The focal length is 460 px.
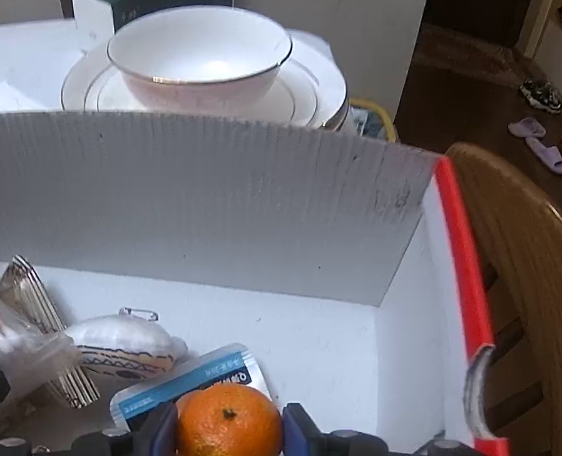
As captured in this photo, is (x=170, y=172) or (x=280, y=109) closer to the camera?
(x=170, y=172)

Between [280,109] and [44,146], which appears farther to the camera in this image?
[280,109]

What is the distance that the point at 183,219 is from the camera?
220 mm

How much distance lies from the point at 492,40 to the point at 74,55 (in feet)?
9.398

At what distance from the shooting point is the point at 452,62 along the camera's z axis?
2.293 m

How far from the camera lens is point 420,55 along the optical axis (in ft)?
7.453

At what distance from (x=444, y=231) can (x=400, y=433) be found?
0.084m

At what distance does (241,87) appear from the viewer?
25.7 cm

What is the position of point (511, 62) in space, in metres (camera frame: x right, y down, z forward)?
(1.415, -1.054, 2.491)

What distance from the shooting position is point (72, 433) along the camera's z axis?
0.186m

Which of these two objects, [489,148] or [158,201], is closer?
[158,201]

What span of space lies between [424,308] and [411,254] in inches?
1.54

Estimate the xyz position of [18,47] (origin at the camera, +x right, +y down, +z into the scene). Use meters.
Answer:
(-0.300, -0.228, 0.463)

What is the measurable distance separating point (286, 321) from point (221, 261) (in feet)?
0.154

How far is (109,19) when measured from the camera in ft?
1.240

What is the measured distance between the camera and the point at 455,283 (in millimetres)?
149

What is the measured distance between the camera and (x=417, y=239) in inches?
8.05

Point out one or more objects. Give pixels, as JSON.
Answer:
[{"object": "blue-white sachet", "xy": [192, 384]}]
